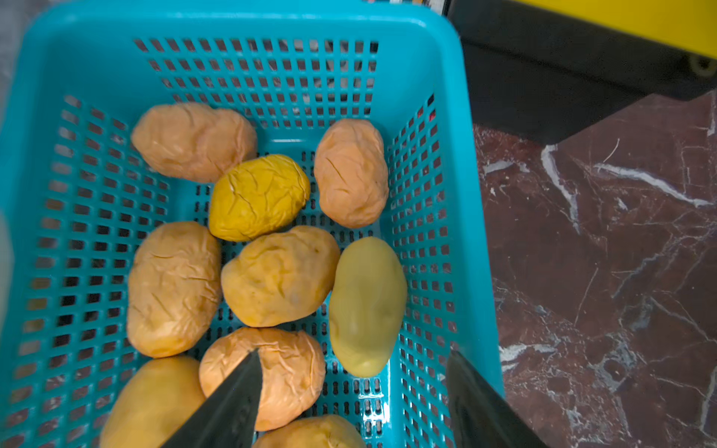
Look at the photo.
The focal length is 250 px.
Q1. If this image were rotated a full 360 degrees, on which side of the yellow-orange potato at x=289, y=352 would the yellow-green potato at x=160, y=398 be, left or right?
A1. Left

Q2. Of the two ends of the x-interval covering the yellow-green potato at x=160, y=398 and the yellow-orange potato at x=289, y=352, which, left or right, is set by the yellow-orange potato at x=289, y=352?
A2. Right

